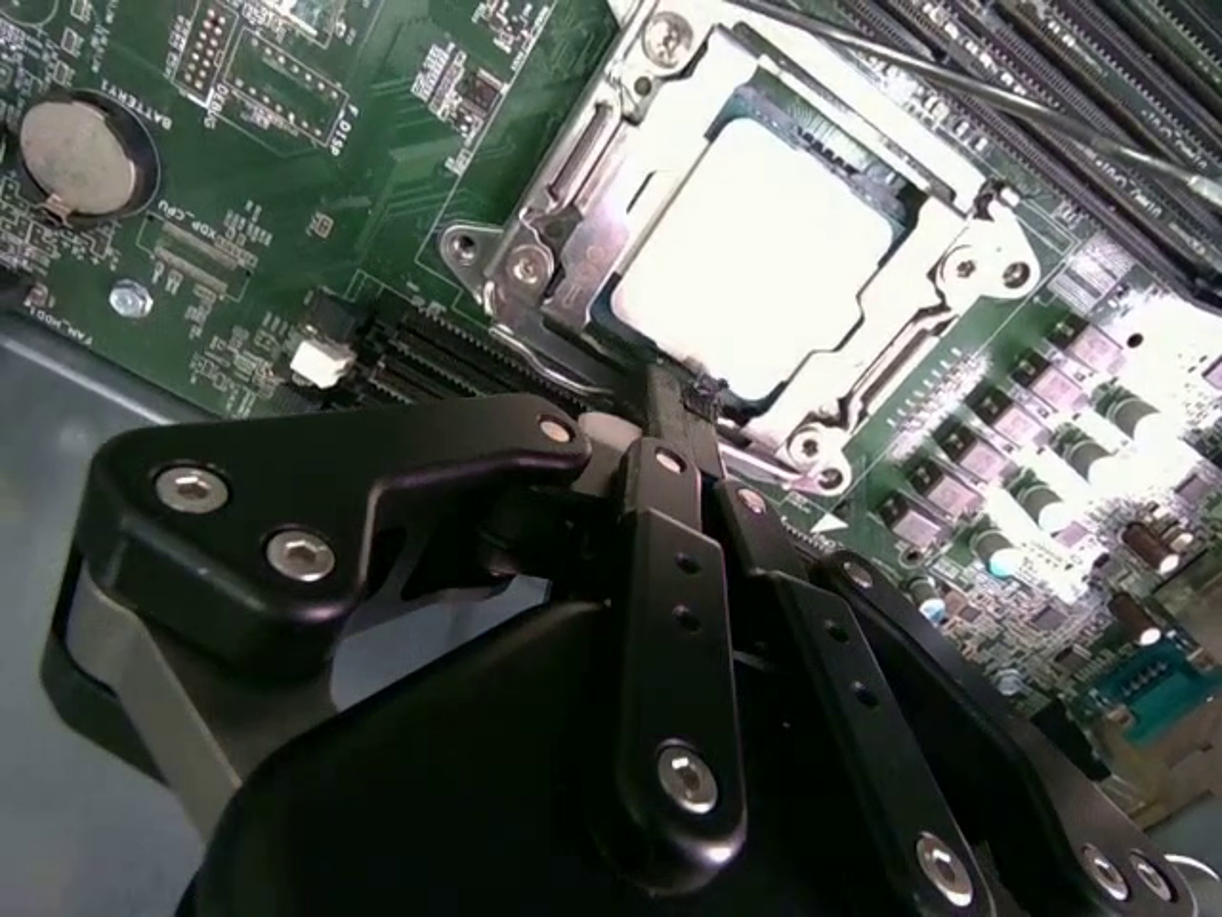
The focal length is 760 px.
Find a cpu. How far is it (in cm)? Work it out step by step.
Location: (755, 258)
Edges: (695, 364), (825, 170)
Apparent size = √((825 − 695)² + (364 − 170)²) = 234 px
True size ≈ 4.2 cm
Depth = focal length × true size / apparent size = 760 × 4.2 / 234 = 13.6 cm
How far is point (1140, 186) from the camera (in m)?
0.140
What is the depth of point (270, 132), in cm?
13.8
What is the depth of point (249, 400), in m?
0.164
